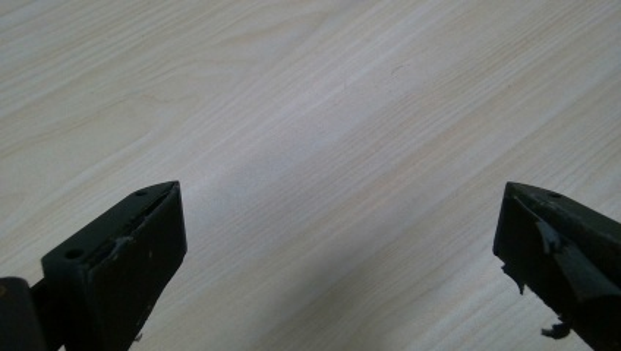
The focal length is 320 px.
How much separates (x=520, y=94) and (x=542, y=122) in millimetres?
19

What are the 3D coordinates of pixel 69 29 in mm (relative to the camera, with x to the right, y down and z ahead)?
(-156, -95, 204)

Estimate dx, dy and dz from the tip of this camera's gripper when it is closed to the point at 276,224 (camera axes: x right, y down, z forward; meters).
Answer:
(-0.027, 0.017, 0.046)

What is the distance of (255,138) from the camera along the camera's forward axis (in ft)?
0.570

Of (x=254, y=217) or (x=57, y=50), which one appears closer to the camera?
(x=254, y=217)

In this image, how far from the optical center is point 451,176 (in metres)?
0.162

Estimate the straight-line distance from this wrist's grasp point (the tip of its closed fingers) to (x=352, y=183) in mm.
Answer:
52

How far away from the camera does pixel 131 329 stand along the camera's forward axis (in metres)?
0.067

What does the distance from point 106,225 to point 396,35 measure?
0.183 m

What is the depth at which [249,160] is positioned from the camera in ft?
0.558

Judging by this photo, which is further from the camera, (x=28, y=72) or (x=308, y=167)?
(x=28, y=72)

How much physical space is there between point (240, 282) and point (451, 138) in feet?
0.429

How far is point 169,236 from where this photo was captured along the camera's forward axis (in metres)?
0.081

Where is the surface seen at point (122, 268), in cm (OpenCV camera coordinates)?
(-3.8, 1.9, 6.3)

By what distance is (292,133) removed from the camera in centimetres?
17.4

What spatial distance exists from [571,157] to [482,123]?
4.7 centimetres

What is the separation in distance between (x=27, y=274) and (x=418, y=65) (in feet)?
0.773

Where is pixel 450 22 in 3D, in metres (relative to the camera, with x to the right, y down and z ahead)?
(0.085, -0.093, 0.192)

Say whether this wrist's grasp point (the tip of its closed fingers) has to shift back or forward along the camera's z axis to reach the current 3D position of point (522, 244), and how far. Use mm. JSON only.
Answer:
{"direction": "back", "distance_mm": 34}

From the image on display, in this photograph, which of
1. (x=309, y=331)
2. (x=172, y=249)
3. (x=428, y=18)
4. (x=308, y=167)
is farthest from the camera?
(x=428, y=18)

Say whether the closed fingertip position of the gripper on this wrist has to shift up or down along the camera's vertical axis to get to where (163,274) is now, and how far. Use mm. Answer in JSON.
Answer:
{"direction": "down", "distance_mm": 17}

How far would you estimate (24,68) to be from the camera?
0.644 ft

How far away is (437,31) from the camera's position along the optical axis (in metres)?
0.190

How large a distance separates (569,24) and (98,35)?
0.289 m

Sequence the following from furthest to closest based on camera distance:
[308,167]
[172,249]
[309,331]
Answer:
[308,167] → [309,331] → [172,249]

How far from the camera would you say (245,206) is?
0.162m

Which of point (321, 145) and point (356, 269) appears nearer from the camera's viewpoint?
point (356, 269)
